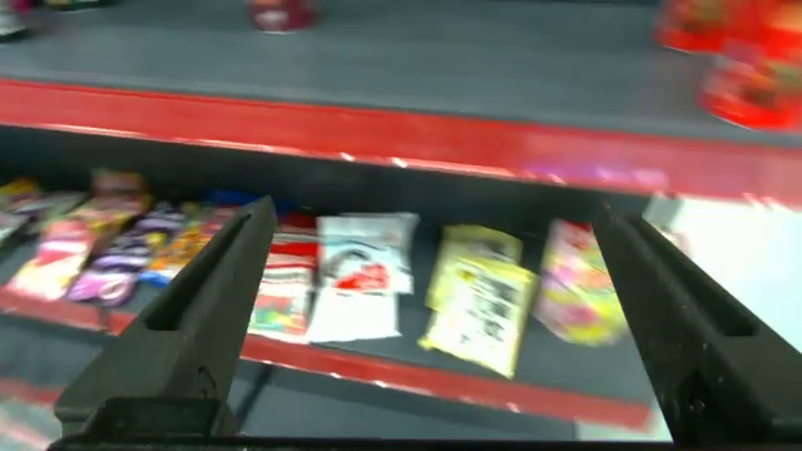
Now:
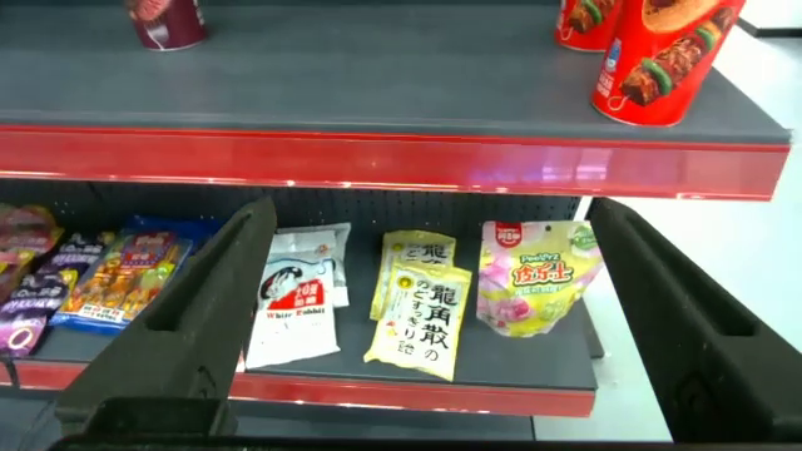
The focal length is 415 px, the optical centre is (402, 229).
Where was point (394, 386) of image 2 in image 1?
[449, 375]
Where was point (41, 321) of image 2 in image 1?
[132, 276]
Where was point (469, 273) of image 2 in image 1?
[529, 273]
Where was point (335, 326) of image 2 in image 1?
[397, 311]
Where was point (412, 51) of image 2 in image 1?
[510, 45]
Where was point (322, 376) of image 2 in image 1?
[384, 358]
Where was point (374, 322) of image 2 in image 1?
[434, 311]
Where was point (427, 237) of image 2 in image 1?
[488, 233]
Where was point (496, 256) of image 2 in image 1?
[564, 256]
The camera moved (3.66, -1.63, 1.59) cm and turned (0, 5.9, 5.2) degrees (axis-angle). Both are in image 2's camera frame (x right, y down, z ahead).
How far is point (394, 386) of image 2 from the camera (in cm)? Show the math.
In image 1: (449, 375)
Lens distortion: small
Without the rotation = (449, 375) rotated by (0, -5.9, -5.2) degrees = (419, 371)
Shift in x = 419 − 394 = 25 px
Pixels from centre = 419 − 402 = 17 px
Depth = (focal length × move right − pixels from centre × move ahead) ÷ shift = (415 × 3.66 − 17 × 1.59) ÷ 25 = (1518.9 − 27.03) ÷ 25 = 1491.87 ÷ 25 = 59.7 cm
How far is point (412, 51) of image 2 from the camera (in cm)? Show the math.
In image 1: (510, 45)
Lens distortion: small
Without the rotation = (510, 45) rotated by (0, -5.9, -5.2) degrees = (449, 42)
Shift in x = 449 − 412 = 37 px
Pixels from centre = 449 − 402 = 47 px
Depth = (focal length × move right − pixels from centre × move ahead) ÷ shift = (415 × 3.66 − 47 × 1.59) ÷ 37 = (1518.9 − 74.73) ÷ 37 = 1444.17 ÷ 37 = 39.0 cm
